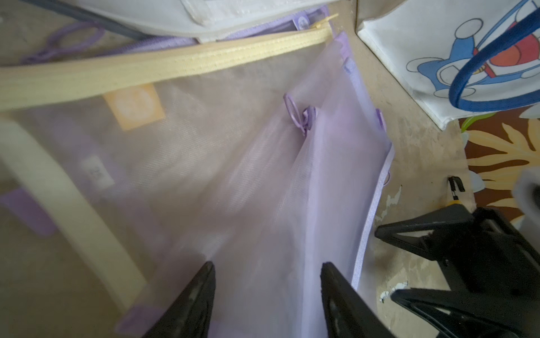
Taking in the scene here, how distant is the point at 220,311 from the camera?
105mm

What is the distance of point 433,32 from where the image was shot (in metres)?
0.23

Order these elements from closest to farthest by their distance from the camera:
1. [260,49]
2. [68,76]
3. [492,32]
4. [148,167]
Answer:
[68,76] < [148,167] < [260,49] < [492,32]

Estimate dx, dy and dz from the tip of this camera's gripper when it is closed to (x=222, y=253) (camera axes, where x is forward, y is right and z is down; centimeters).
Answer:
(1.5, -2.7, -0.3)

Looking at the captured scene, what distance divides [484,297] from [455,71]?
28.2 cm

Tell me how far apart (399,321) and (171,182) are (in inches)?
10.79

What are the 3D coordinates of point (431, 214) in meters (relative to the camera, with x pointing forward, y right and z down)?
(0.179, 0.154, 0.042)

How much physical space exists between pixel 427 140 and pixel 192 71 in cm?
41.1

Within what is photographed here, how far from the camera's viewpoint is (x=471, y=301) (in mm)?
128

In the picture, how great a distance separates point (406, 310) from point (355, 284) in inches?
5.12

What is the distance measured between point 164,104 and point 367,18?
271mm

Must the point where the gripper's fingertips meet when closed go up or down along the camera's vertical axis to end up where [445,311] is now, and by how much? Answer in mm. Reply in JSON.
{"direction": "down", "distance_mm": 55}

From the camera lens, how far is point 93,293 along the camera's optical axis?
8.1 centimetres

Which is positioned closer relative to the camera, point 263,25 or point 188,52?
point 188,52

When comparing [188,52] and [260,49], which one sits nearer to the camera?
[188,52]

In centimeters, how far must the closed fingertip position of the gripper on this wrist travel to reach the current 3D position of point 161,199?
6.6

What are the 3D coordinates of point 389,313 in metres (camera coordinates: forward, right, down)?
(0.203, 0.130, 0.147)

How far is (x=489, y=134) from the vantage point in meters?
0.51

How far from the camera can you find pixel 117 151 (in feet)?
0.29

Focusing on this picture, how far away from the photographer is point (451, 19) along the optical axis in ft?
0.71

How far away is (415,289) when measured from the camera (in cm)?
14.4

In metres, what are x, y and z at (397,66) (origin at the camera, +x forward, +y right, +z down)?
(0.287, 0.196, -0.142)

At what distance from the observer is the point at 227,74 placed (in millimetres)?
127

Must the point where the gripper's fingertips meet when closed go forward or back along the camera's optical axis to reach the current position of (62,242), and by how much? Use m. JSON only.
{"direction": "back", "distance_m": 0.018}

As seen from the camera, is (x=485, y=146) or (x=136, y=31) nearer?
(x=136, y=31)

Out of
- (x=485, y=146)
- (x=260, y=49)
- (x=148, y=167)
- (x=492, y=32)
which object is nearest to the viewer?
(x=148, y=167)

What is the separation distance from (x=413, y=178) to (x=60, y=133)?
37.2cm
